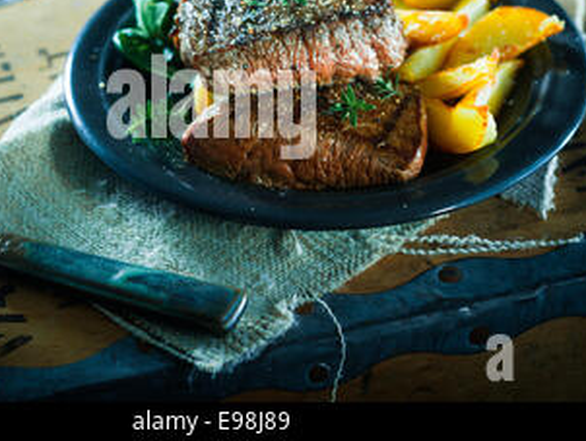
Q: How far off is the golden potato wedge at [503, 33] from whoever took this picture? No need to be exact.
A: about 0.64 metres
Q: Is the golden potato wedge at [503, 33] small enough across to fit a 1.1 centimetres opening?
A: no
